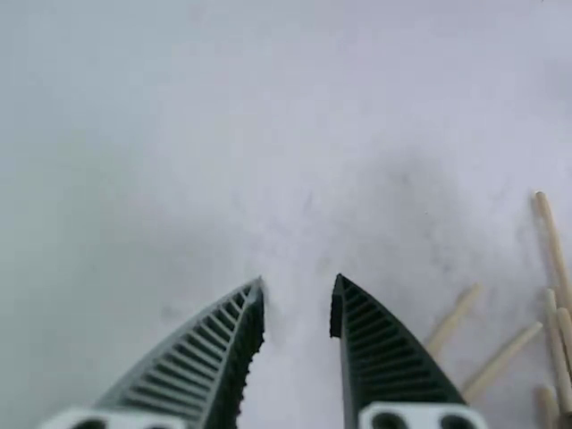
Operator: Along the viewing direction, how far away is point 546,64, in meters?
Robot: 0.241m
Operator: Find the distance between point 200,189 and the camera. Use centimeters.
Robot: 22.7cm
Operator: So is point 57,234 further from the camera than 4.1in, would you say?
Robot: yes
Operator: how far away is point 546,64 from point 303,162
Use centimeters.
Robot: 15.7cm
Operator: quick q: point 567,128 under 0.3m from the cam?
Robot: yes
